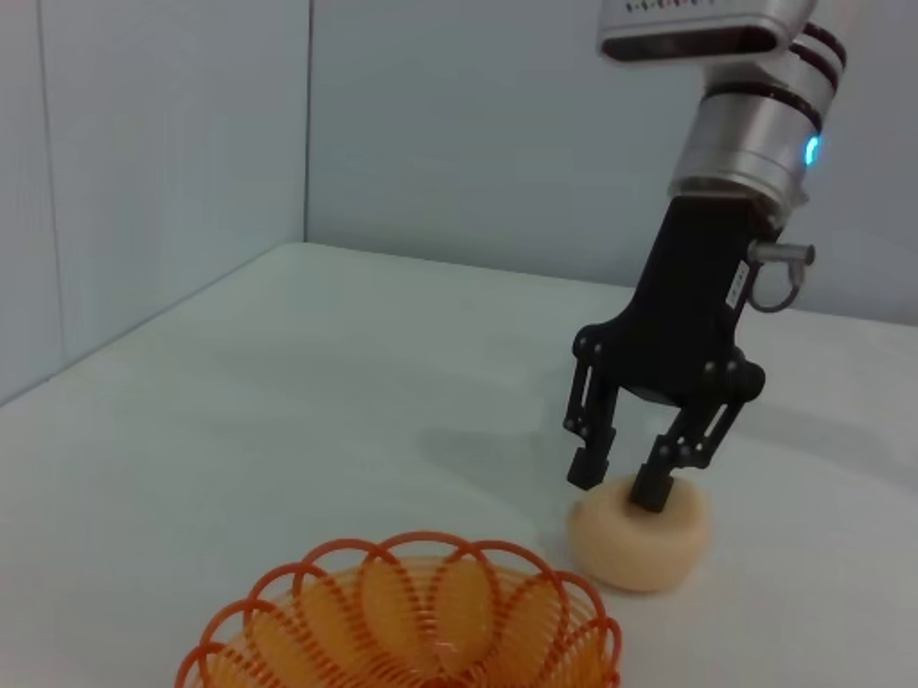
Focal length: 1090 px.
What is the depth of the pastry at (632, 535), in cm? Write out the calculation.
Real span ≈ 6.3 cm
Edge pixels: (566, 535), (710, 535)
Span in pixels = 710 − 566 = 144 px
Depth = focal length × real span ÷ span in pixels = 1090 × 6.3 ÷ 144 = 47.7 cm
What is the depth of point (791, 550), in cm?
54.8
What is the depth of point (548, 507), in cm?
57.5
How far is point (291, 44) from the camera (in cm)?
88.3
